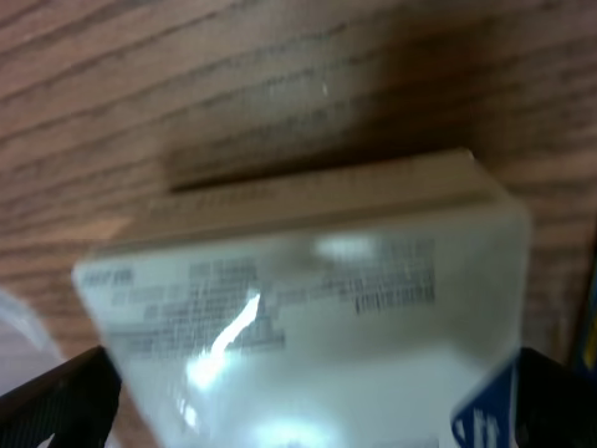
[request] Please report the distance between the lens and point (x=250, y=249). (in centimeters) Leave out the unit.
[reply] 6.9
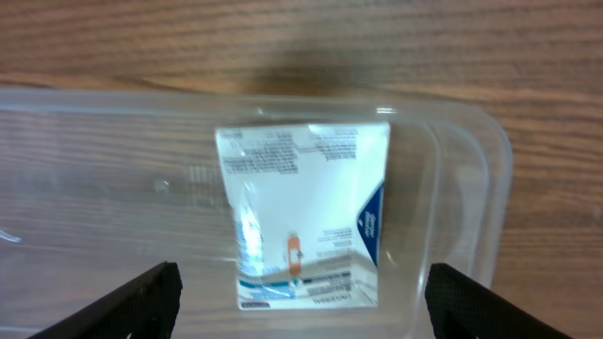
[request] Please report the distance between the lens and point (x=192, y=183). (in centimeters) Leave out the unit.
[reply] 20.4
